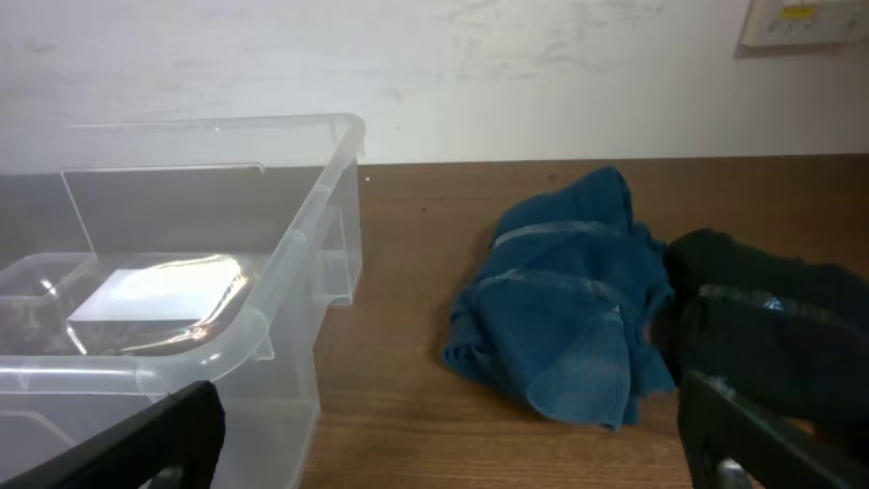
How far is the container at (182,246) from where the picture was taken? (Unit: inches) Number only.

17.4

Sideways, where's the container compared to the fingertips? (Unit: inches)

left: 10.0

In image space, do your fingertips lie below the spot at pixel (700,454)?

no

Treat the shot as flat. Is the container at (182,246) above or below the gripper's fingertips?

above

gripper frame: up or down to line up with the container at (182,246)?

down

